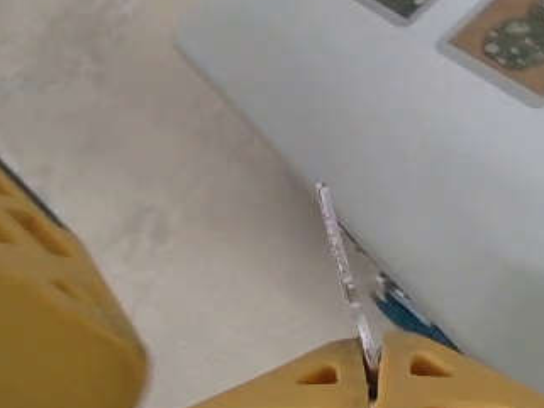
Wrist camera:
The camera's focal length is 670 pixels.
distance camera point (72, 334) 3.1 inches
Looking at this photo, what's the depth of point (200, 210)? 12.0 inches
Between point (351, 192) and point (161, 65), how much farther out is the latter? 9.2 inches
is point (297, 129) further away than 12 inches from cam no
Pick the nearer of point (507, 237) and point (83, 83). point (507, 237)
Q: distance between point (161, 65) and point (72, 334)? 12.8 inches
